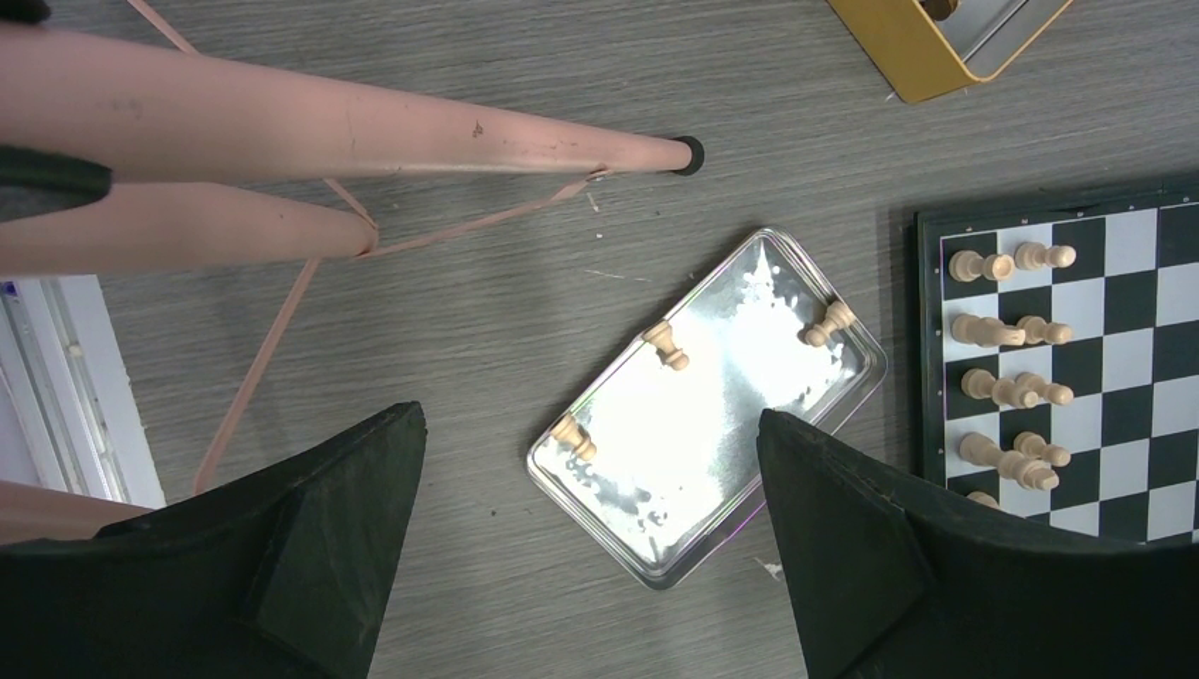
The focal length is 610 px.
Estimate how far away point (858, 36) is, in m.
0.330
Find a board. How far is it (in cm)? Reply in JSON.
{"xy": [1121, 296], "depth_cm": 36.2}
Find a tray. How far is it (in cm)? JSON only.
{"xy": [663, 494], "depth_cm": 35.6}
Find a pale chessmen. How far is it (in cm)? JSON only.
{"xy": [659, 335], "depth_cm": 32.6}
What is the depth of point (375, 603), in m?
0.117
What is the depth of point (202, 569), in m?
0.066
